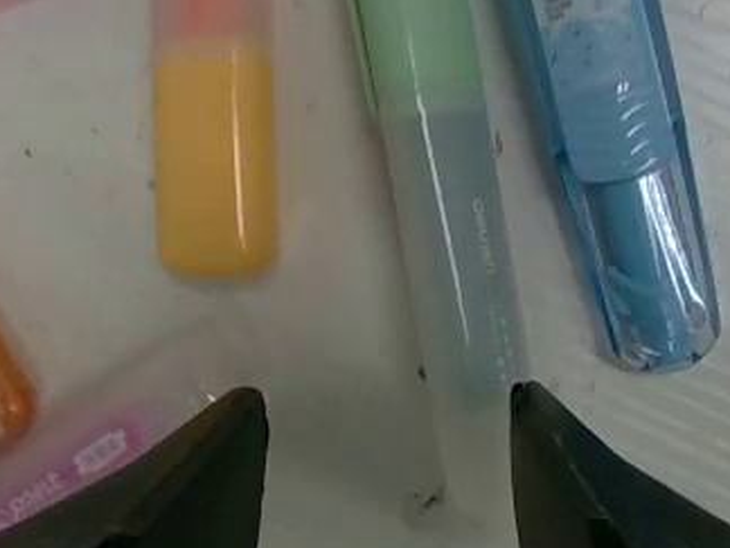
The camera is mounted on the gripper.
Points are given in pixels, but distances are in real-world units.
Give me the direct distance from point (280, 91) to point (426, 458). 7.9 centimeters
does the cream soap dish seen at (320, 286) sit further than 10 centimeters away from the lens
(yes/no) Not visible
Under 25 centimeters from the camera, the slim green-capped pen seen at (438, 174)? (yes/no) Yes
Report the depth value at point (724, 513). 16.5 centimeters
